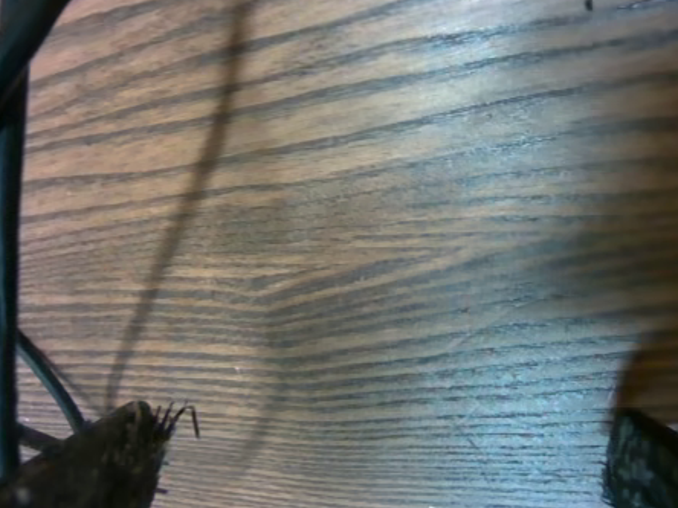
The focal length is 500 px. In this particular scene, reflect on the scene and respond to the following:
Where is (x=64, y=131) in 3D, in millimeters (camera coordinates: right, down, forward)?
(-71, -32, 138)

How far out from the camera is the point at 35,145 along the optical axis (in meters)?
0.145

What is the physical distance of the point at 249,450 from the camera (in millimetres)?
151

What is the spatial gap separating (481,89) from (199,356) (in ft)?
0.345

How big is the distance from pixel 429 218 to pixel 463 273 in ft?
0.044

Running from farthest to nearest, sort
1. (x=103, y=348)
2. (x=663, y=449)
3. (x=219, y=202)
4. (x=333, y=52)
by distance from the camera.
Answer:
(x=103, y=348) > (x=219, y=202) > (x=333, y=52) > (x=663, y=449)

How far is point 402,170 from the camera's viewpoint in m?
0.099

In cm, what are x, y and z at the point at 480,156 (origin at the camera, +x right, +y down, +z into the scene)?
(2.7, -1.8, 9.1)

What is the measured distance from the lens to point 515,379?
104 mm

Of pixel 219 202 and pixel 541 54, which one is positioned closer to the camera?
pixel 541 54

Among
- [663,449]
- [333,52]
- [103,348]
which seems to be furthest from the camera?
[103,348]

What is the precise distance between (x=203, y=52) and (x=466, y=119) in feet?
0.196

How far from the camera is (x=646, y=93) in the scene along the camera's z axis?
7.5cm

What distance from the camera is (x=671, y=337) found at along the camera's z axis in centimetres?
8.6

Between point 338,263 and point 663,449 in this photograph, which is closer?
point 663,449

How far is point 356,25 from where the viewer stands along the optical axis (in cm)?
9.3

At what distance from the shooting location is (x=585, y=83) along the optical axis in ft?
0.259

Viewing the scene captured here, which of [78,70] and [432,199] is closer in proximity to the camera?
[432,199]

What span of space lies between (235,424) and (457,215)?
0.094 meters

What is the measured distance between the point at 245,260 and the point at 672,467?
0.319 ft

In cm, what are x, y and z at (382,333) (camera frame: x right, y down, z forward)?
(1.0, 1.8, 11.5)

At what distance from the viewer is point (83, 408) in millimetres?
181

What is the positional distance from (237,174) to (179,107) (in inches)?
0.81
